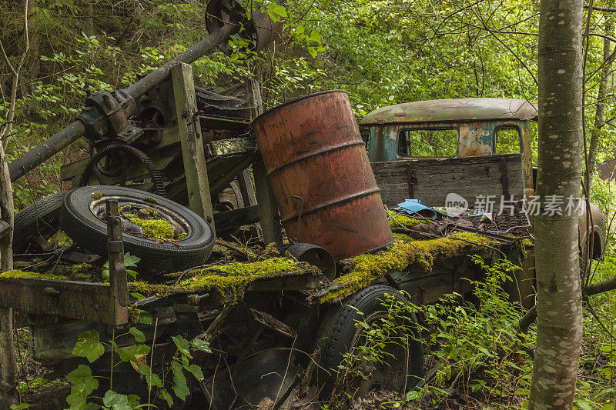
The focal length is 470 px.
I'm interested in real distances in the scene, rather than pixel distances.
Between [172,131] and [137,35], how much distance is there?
548 cm

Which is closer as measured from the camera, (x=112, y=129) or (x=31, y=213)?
(x=31, y=213)

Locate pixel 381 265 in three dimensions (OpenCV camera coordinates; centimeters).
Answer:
(56, 47, 361)

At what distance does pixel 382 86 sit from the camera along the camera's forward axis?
10.3 metres

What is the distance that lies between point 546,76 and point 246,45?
338cm

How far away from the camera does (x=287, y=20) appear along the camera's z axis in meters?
8.55

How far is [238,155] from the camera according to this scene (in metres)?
4.21

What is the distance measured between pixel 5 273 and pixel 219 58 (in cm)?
608

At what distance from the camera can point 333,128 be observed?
386 centimetres

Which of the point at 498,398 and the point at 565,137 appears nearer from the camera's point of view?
the point at 565,137

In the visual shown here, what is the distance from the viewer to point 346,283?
10.7 feet

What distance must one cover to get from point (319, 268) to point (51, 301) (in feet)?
5.52

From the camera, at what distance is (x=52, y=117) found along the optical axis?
8812 millimetres

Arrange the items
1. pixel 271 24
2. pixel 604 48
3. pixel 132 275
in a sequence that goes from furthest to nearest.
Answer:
pixel 604 48 > pixel 271 24 > pixel 132 275

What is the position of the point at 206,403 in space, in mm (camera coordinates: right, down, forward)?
(-671, 1317, 3117)

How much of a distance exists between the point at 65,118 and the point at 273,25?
5.34 meters

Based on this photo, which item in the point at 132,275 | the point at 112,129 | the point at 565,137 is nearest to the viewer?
the point at 565,137

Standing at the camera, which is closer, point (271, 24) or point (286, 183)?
point (286, 183)

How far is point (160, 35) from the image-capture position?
909cm

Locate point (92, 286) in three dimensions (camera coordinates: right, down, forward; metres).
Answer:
(-0.99, 0.37, 2.15)

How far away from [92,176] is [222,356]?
2.73m

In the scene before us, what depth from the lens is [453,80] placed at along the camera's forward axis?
11.1m

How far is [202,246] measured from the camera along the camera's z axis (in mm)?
2910
